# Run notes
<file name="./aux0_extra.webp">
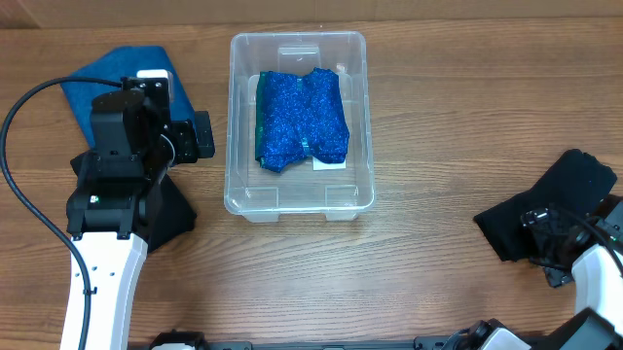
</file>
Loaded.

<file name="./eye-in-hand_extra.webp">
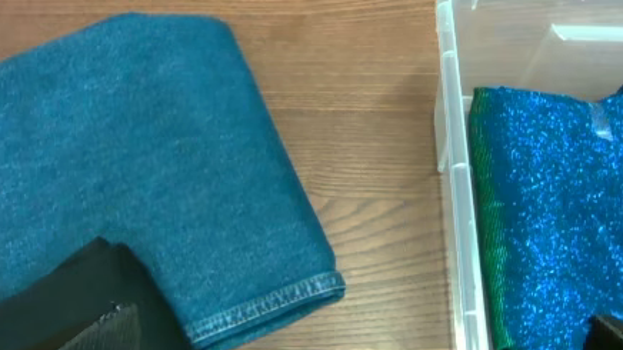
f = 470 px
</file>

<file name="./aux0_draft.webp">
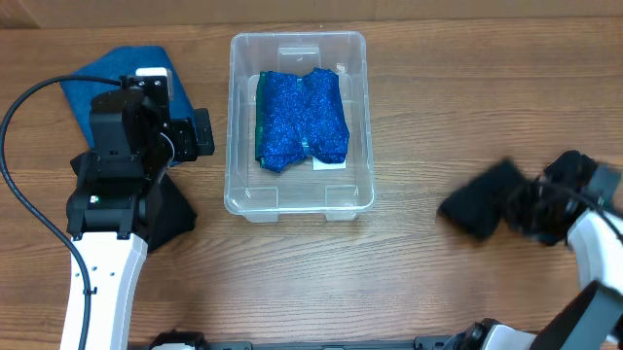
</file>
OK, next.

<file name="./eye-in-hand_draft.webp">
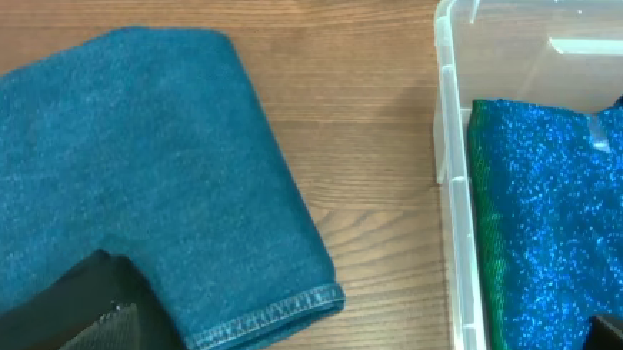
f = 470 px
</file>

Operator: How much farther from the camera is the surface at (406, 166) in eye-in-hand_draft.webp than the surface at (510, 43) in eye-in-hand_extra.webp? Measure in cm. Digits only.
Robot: 5.9
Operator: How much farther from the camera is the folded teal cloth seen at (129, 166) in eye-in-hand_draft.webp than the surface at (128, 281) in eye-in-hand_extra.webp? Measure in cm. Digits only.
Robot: 6.9
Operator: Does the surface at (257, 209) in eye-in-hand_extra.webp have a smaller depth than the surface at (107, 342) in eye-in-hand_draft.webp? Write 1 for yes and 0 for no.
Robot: 0
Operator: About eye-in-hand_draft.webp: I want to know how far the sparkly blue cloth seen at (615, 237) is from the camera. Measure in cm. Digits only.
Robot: 32.5
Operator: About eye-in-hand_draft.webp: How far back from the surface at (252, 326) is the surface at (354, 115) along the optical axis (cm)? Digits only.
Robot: 12.2
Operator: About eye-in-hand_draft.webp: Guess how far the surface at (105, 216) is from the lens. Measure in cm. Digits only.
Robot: 35.5
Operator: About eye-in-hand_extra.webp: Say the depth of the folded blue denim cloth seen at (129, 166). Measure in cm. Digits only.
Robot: 36.3
